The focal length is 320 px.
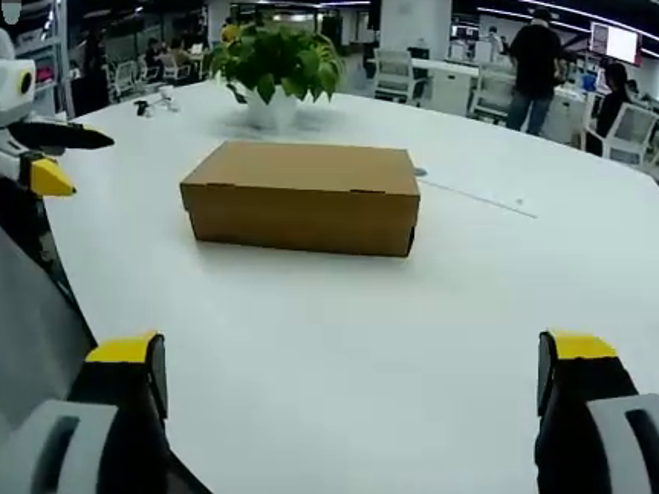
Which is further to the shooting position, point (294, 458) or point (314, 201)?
point (314, 201)

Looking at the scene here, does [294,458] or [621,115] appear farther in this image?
[621,115]

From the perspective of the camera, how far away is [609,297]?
309 millimetres

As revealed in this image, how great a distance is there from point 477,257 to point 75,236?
0.626m

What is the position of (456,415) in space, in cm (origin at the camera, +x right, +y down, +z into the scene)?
(10.2, 14.6, 23.1)

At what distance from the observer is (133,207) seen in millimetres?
498

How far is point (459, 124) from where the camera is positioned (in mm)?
928

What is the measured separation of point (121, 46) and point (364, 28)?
491.6 centimetres

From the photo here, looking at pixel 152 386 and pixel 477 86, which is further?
pixel 477 86

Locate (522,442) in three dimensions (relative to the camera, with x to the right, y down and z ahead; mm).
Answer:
(153, 172, 197)

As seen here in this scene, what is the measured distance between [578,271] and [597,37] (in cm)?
335.0

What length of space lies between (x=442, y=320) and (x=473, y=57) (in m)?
5.720

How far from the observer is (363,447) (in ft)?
0.707

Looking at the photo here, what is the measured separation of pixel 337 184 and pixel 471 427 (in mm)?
293

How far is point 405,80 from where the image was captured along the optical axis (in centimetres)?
305.5

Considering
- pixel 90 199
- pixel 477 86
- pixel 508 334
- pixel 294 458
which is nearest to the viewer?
pixel 294 458

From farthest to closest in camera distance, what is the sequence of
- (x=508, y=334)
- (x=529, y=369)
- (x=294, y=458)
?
(x=508, y=334), (x=529, y=369), (x=294, y=458)

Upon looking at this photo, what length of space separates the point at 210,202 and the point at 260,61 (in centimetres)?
49.6

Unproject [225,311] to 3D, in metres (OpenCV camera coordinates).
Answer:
(-0.111, 0.071, 0.330)

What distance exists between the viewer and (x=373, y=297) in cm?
34.9

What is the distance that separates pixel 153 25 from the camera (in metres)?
4.618

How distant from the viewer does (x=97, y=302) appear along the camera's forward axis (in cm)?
31.8

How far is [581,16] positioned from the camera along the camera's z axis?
316.2 centimetres
